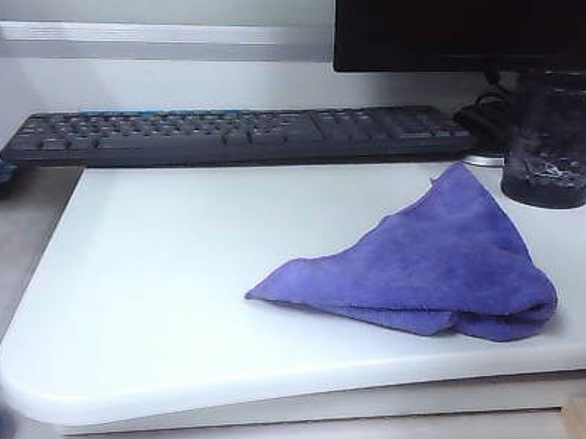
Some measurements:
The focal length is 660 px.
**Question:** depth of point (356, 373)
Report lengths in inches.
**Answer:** 13.6 inches.

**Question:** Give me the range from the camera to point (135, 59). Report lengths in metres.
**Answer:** 0.708 metres.

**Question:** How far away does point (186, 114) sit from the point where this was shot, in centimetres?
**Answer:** 70.1 centimetres.

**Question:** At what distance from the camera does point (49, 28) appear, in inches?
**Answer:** 28.0 inches.

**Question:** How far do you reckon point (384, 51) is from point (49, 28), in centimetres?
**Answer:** 35.4 centimetres.

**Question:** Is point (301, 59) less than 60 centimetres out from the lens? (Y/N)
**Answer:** N.

